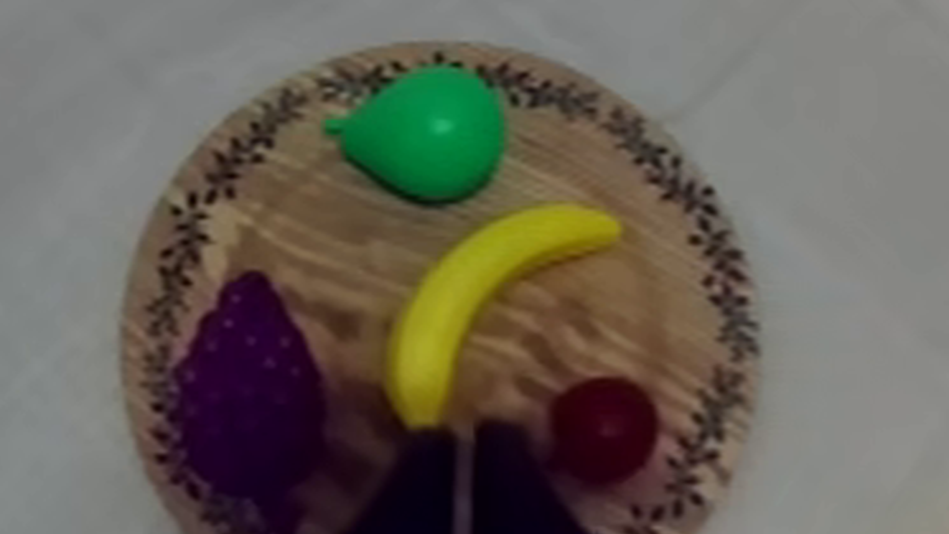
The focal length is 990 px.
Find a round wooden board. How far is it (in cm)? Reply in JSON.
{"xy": [311, 258], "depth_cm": 48.0}
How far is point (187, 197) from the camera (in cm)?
47.8
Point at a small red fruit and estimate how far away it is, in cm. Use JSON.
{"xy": [601, 428], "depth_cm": 42.1}
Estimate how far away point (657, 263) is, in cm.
48.7
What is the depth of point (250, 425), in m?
0.409
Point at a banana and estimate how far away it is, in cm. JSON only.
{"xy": [443, 314], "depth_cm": 44.0}
